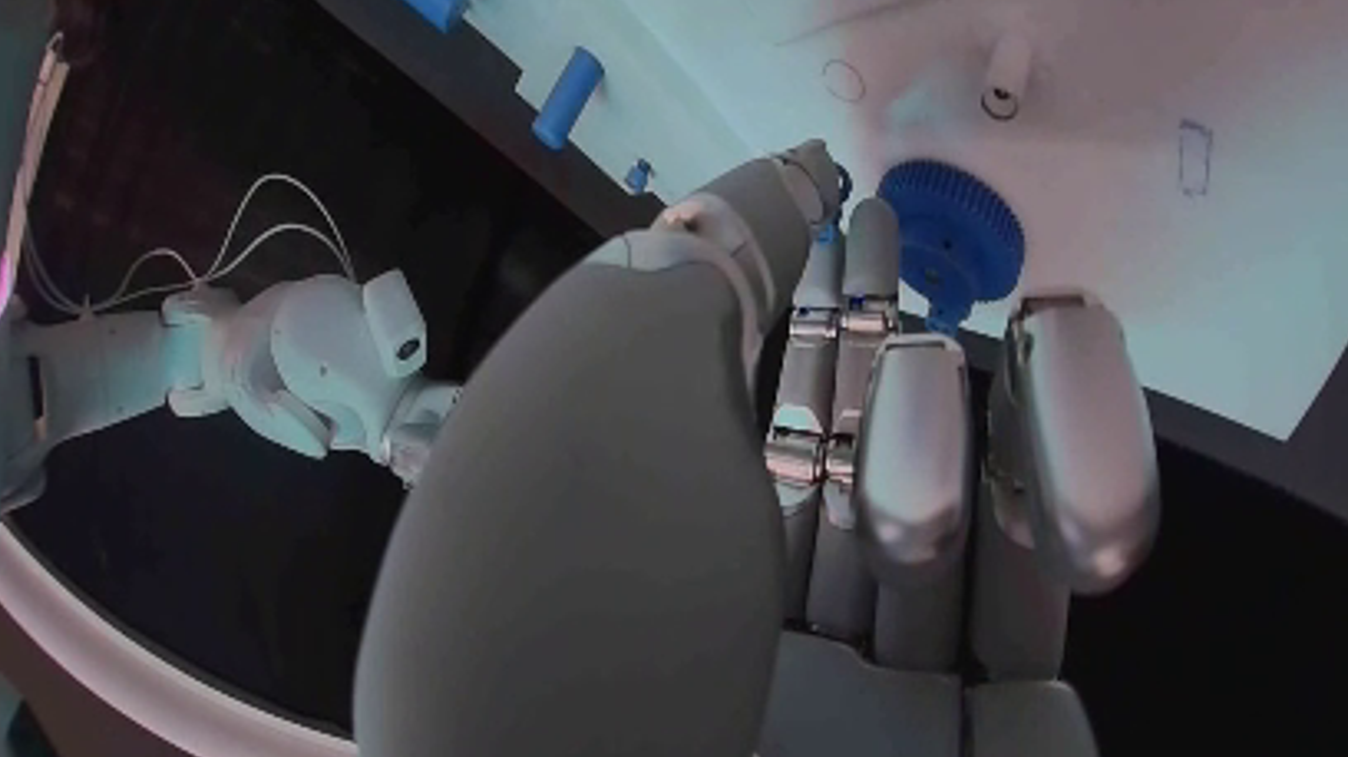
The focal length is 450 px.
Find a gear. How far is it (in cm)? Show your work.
Position in the image: (949, 233)
Opposite edges: (900, 162), (994, 298)
Size in pixels = √((994 − 900)² + (298 − 162)²) = 165 px
Actual size ≈ 5.4 cm
Distance = focal length × actual size / size in pixels = 450 × 5.4 / 165 = 14.7 cm
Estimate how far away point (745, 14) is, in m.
0.129
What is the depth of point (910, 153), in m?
0.141
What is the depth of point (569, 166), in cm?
44.1
